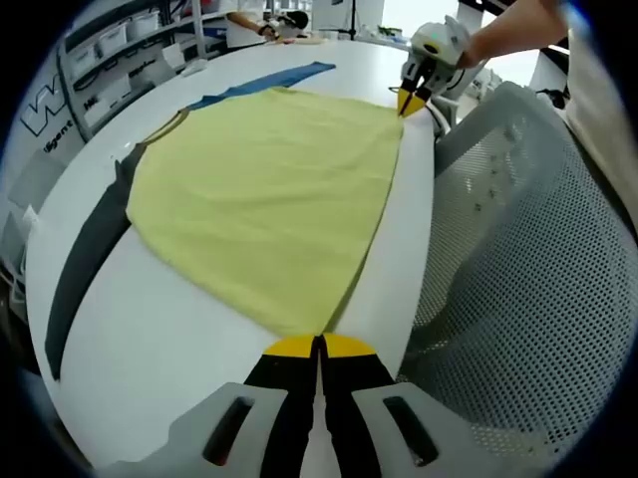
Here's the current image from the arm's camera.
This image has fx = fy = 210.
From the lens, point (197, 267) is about 15.3 centimeters away.
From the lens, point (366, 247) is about 17.1 centimeters away.
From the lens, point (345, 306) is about 14.5 centimeters away.
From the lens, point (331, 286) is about 15.3 centimeters away.
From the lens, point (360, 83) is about 39.3 centimeters away.
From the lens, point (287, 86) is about 36.4 centimeters away.
